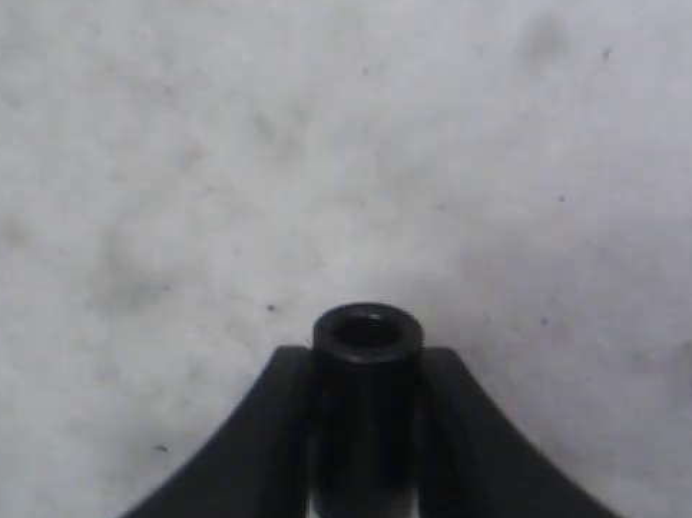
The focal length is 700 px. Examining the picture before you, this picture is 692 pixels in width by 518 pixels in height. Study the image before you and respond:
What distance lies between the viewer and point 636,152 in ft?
0.551

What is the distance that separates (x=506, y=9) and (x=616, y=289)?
0.075 meters

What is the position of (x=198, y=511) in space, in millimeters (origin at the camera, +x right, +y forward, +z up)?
(-15, 72, -25)

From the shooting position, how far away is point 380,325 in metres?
0.117

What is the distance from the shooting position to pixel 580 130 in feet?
0.550

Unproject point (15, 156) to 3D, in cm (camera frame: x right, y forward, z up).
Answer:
(-8.3, 17.9, 2.6)

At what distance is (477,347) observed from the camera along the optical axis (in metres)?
0.180

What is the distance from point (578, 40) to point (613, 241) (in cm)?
5.0

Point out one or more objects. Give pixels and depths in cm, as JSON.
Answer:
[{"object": "short black sleeve", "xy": [367, 401], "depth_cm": 10.7}]

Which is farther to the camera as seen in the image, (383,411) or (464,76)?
(464,76)

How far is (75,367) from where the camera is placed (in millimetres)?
188

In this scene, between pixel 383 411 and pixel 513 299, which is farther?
pixel 513 299

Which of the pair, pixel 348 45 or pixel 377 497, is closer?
pixel 377 497

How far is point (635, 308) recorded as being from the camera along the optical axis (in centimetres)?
17.5

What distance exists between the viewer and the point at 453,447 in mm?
88

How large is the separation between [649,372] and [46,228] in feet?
0.517

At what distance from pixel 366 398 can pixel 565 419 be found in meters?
0.093

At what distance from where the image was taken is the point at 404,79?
16.8 cm
